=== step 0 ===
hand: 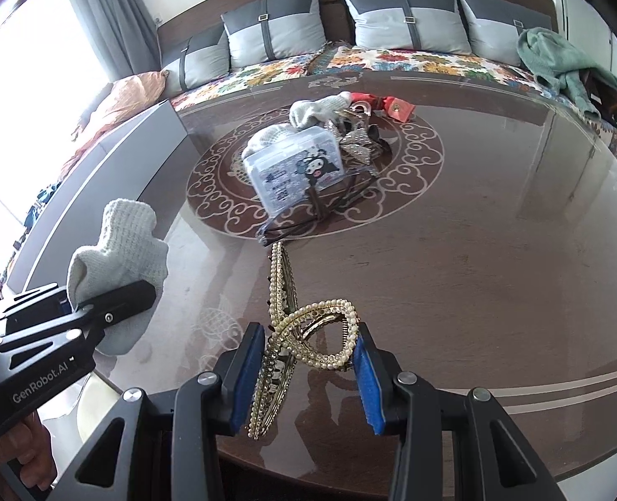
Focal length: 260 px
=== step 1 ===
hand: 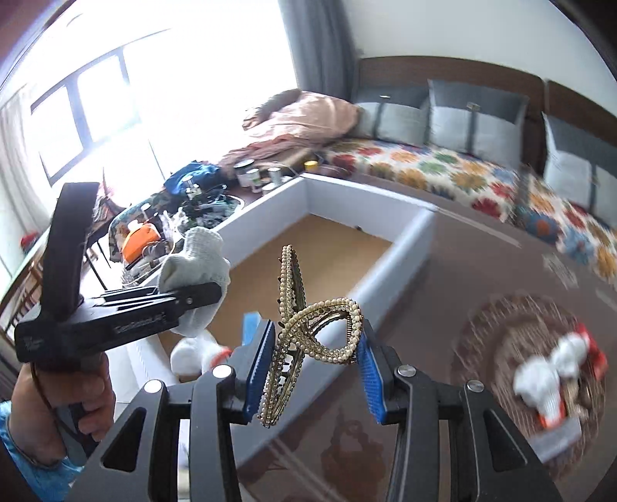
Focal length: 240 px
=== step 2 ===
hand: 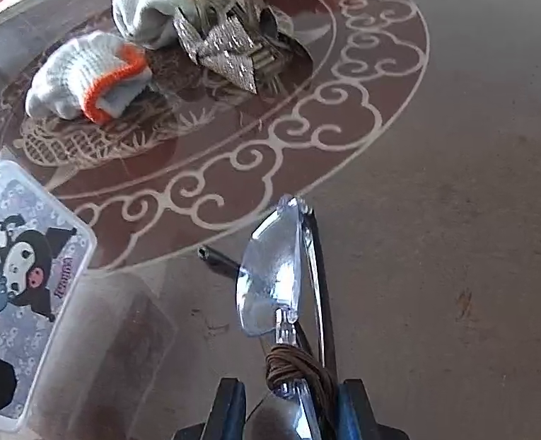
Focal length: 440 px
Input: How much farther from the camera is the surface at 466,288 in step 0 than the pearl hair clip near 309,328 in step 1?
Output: 1.9in
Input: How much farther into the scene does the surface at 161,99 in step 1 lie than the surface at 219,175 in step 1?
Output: 36.2in
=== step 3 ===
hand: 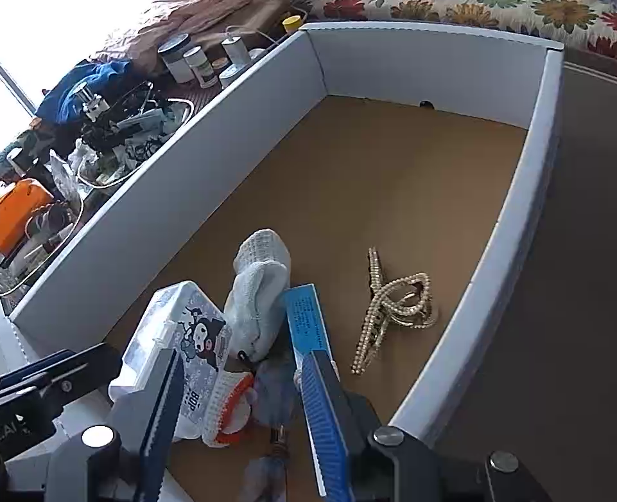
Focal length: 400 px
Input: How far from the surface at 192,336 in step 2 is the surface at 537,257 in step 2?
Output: 5.2in
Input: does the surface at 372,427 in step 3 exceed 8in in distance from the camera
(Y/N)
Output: N
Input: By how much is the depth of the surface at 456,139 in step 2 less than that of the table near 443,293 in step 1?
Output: 6.5in
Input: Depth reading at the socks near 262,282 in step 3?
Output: 10.5in
